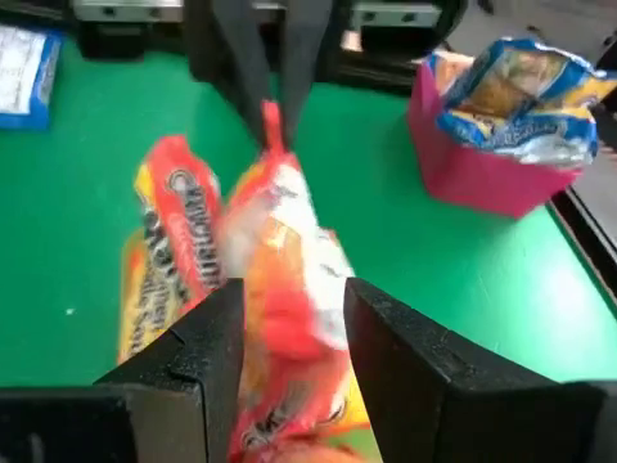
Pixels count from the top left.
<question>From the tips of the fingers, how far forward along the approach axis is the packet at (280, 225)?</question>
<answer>Approximately 0.014 m</answer>
